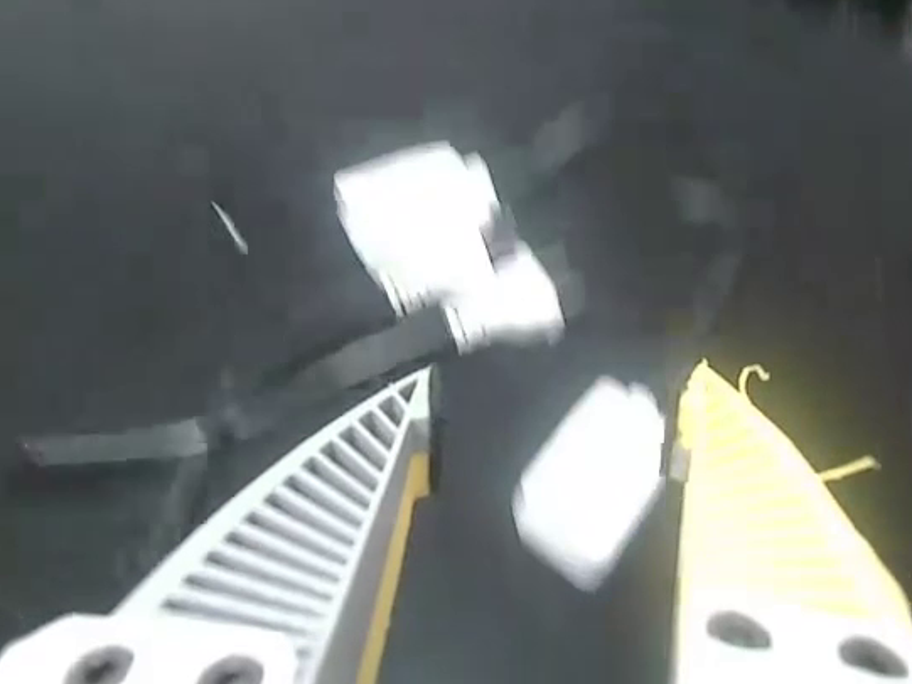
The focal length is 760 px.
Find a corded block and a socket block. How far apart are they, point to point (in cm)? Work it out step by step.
Corded block: at (590, 477), depth: about 24.3 cm
Socket block: at (420, 219), depth: about 29.4 cm
Difference across the image: about 10.4 cm
Depth difference = 29.4 - 24.3 = 5.1 cm
Distance = sqrt(difference across the image^2 + depth difference^2) = sqrt(10.4^2 + 5.1^2) = 11.6 cm
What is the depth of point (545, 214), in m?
0.311
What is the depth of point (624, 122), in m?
0.355
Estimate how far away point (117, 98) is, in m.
0.333
